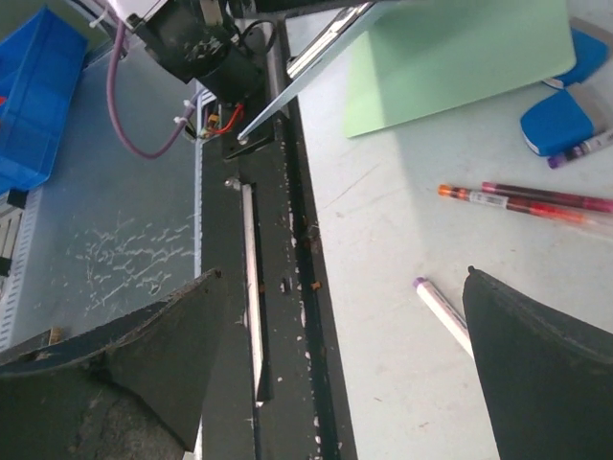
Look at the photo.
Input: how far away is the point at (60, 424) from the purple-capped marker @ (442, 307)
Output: 27.8 centimeters
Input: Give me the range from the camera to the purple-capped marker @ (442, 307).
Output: 30.4 centimeters
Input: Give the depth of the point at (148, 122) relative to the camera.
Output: 63.4 centimeters
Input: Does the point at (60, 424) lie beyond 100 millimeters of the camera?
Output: no
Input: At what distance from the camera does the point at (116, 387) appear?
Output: 8.0 centimeters
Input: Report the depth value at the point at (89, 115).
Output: 74.0 centimeters
